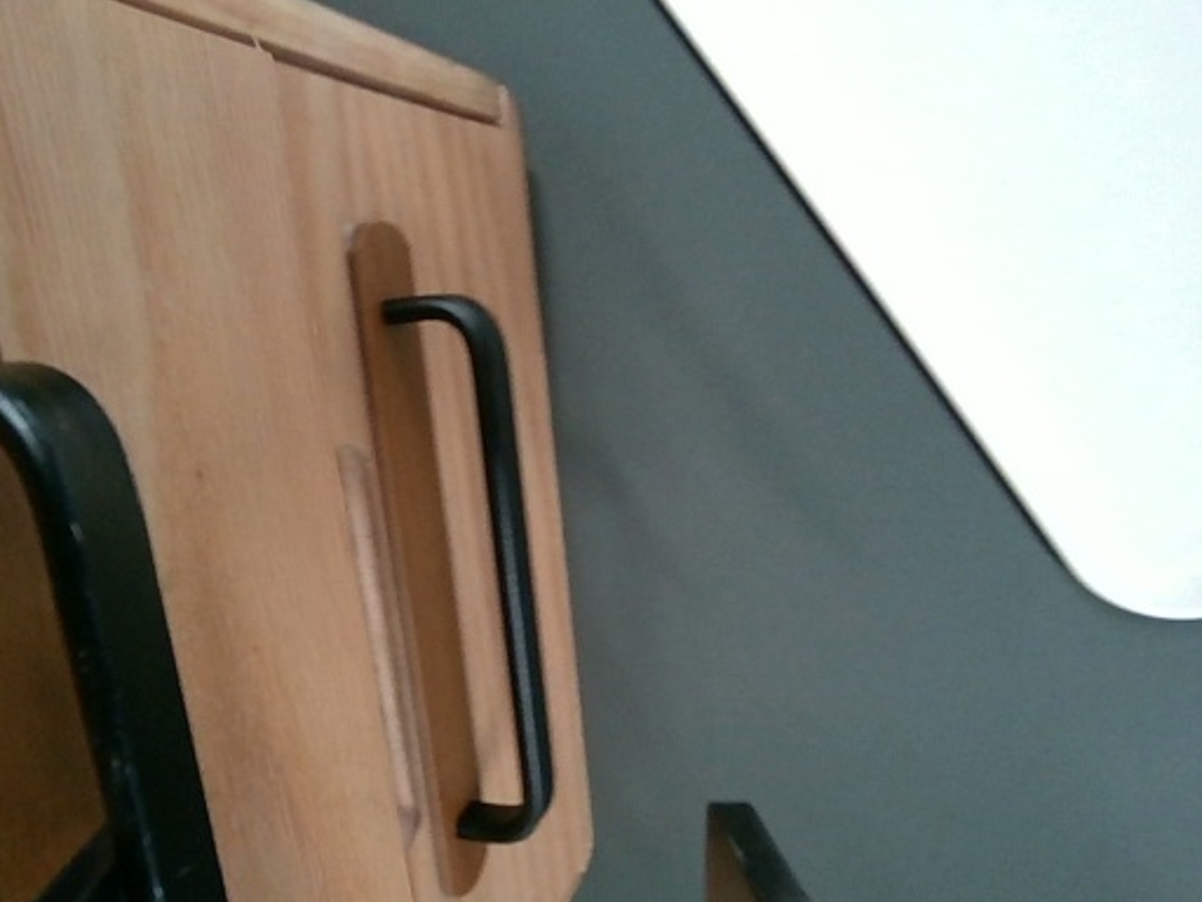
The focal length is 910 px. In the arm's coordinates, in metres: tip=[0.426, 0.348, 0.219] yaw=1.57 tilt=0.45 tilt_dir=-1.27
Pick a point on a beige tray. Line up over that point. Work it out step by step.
Beige tray: at (991, 226)
Going straight down, the gripper lands at: (714, 497)
Offset right in the picture ≈ 0.088 m
Offset up in the picture ≈ 0.102 m
Picture right, in the arm's axes = (cos(yaw), sin(yaw)) = (cos(1.57), sin(1.57)) = (0.001, 1.000)
Picture up, in the arm's axes = (-sin(yaw), cos(yaw)) = (-1.000, 0.001)
Move = offset right · picture right + offset up · picture up = 0.088 · (0.001, 1.000) + 0.102 · (-1.000, 0.001) = (-0.102, 0.088) m
New position = tip + move = (0.426, 0.348) + (-0.102, 0.088) = (0.324, 0.436) m
Length of the move = √((-0.102)² + 0.088²) = 0.135 m
Already lined up (within 0.02 m)? 0.135 ≥ 0.02, so no
